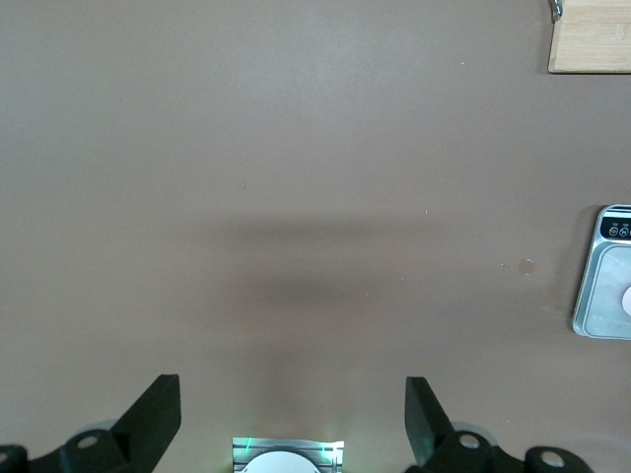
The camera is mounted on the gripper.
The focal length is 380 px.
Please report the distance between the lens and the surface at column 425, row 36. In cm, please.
48.8cm.
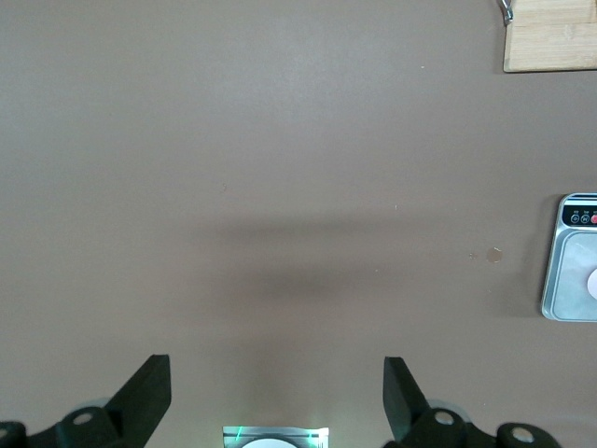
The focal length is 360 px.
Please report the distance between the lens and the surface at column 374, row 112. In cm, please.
52.1cm.
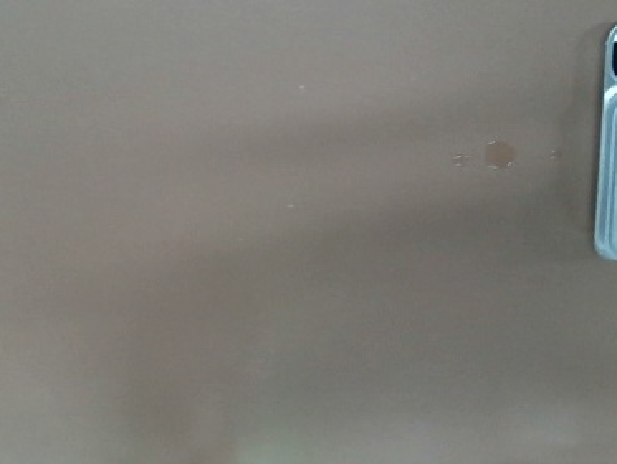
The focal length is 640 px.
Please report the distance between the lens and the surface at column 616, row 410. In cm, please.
65.8cm.
